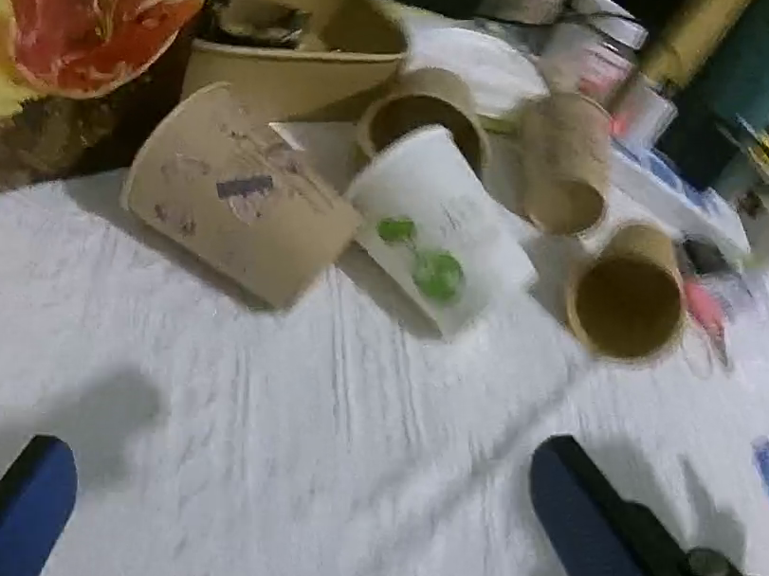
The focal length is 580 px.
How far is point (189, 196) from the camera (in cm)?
23.4
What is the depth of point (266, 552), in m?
0.19
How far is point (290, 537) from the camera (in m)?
0.20
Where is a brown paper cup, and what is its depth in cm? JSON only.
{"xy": [214, 181], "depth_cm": 23.0}
